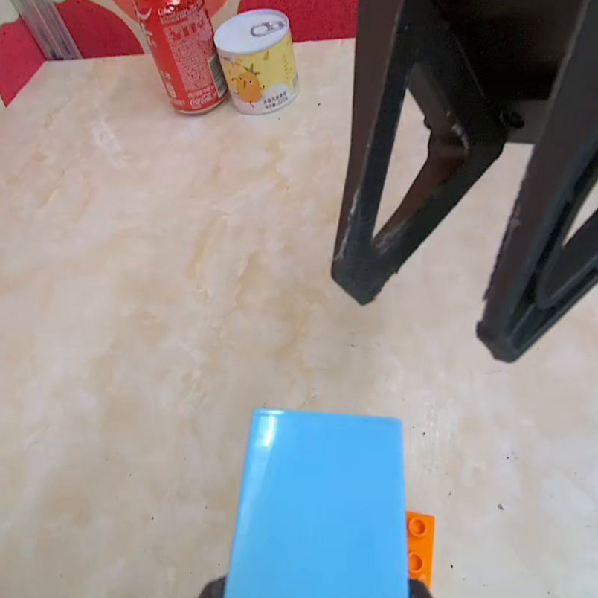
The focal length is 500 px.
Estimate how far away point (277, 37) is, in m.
0.476
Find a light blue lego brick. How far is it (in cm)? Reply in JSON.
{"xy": [320, 534], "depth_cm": 8.5}
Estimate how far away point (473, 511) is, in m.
0.269
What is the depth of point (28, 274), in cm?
44.4
